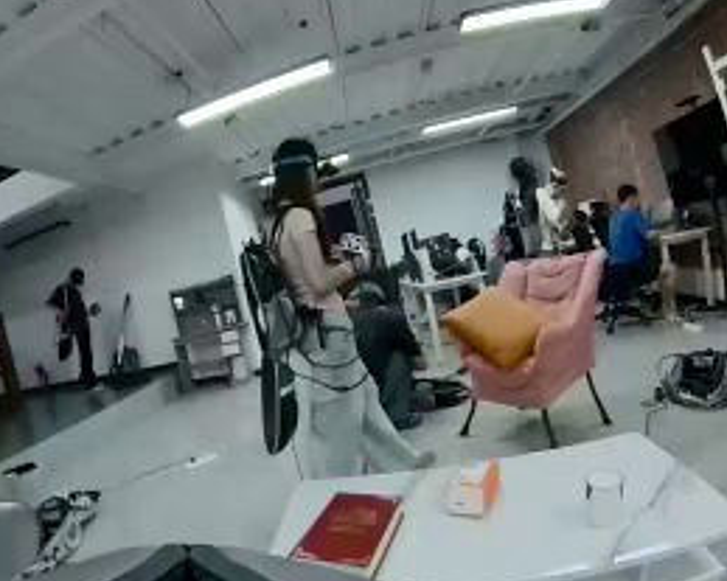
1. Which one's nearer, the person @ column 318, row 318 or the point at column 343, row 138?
Looks like the person @ column 318, row 318.
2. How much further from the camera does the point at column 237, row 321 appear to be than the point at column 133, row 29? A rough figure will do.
2.6 metres, approximately.
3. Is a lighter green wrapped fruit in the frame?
no
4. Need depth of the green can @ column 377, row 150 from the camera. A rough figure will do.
I don't see any green can in this image.
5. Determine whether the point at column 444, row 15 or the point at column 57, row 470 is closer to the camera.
Pretty sure it's the point at column 57, row 470.
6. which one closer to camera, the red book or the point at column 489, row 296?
It's the red book.
